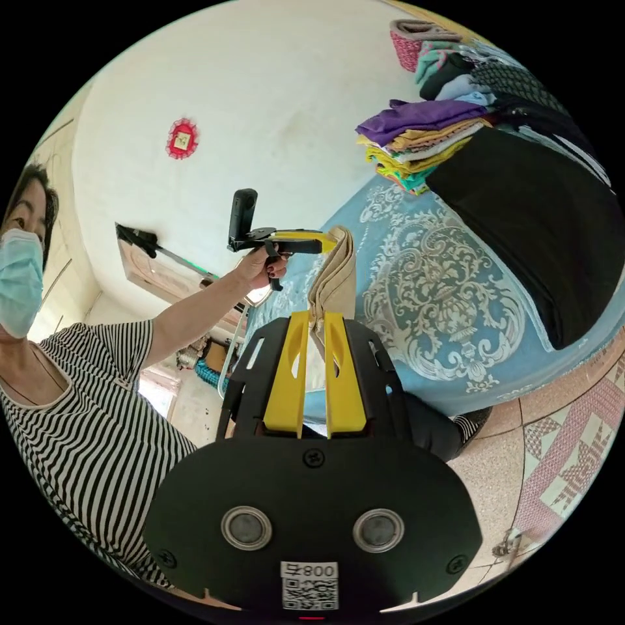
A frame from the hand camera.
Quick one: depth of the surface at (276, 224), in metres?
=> Somewhere near 1.232 metres.
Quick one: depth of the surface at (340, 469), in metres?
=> Somewhere near 0.042 metres.
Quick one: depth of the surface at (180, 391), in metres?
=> Somewhere near 2.855 metres.
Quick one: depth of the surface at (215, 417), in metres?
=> Somewhere near 3.095 metres.
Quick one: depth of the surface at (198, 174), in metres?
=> Somewhere near 0.843 metres.
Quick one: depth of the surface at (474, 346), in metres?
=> Somewhere near 0.242 metres.
